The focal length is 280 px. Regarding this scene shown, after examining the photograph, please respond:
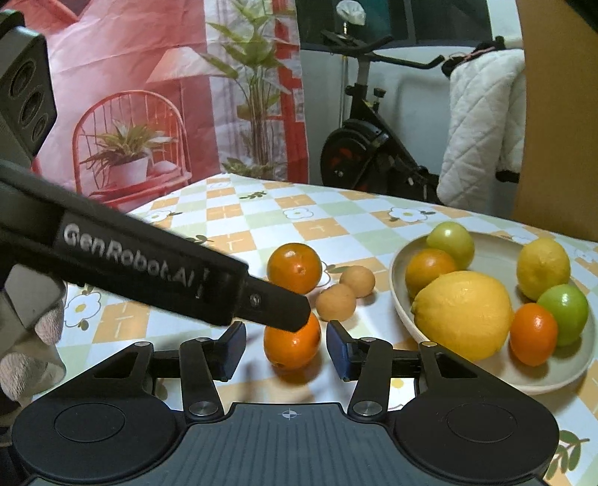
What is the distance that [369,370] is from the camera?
0.077 m

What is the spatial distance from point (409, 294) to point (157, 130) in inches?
36.60

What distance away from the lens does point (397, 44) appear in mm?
1091

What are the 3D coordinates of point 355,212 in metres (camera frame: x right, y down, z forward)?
(0.094, -0.070, 0.378)

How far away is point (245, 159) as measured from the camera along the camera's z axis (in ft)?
3.319

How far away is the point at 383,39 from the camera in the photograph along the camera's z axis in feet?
2.141

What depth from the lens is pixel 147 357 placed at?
0.239ft

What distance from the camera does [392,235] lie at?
1.027 feet

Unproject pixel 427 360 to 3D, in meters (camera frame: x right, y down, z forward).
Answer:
(0.044, 0.031, 0.076)

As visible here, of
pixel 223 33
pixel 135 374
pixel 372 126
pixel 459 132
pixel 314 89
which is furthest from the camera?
pixel 314 89

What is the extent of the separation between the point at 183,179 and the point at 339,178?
0.769 m

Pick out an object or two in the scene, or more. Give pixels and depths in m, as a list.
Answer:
- bench (239, 224): 0.367 m
- small orange (292, 342): 0.152 m

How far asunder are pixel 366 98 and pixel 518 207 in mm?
908

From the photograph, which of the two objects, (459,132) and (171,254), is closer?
(171,254)

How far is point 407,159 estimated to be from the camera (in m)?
0.985

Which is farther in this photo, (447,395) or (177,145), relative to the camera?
(177,145)

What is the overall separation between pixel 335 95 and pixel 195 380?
169.3 centimetres

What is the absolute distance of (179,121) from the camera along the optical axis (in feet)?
2.694
